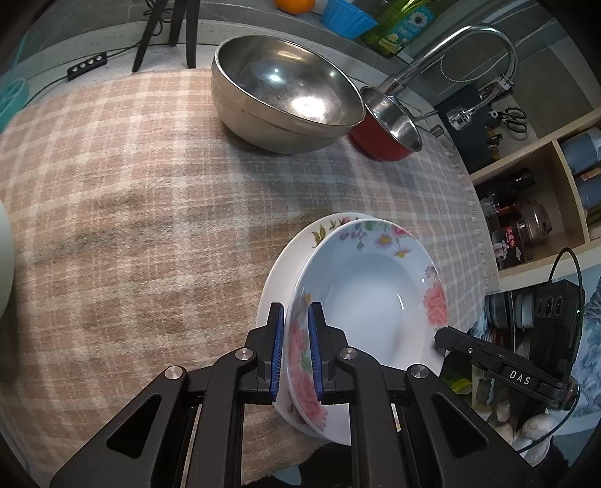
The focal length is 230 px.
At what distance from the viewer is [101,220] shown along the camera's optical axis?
4.89 inches

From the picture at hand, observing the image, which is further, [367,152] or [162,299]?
[367,152]

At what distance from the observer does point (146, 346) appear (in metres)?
0.124

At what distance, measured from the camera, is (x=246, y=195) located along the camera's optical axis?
183mm

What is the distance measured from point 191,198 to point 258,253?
0.069 meters

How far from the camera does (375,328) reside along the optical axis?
0.177 metres

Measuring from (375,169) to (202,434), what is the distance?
31.1 cm

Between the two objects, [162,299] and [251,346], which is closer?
[251,346]

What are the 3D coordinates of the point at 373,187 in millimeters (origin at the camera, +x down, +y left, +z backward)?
(-76, -94, -266)

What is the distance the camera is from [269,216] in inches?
7.49

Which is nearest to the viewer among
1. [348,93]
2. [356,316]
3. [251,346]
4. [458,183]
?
[251,346]

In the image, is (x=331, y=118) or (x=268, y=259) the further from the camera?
(x=331, y=118)

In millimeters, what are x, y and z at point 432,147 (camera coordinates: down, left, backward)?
(-234, -312, -427)

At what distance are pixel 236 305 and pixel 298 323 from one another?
55mm

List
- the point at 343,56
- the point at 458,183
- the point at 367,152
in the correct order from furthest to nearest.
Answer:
the point at 458,183, the point at 343,56, the point at 367,152

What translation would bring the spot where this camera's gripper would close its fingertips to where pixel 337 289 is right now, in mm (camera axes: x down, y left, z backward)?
(-6, -30, -34)

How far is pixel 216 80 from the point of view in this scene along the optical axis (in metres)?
0.129

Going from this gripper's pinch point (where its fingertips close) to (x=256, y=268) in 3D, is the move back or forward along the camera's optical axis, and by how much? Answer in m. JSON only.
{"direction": "forward", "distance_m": 0.046}

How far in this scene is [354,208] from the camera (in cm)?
23.8

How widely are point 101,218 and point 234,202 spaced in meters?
0.109

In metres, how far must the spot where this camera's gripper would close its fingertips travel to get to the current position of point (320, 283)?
0.030

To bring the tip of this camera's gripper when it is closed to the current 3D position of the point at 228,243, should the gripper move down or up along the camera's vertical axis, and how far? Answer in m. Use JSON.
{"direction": "up", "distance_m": 0.039}

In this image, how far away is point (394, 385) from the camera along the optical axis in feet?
0.210

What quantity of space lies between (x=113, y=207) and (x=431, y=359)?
11.73 inches

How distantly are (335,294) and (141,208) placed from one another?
158mm

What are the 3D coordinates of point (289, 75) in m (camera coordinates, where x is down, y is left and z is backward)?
(-0.186, 0.008, -0.196)

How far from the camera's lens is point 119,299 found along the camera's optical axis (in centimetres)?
12.2
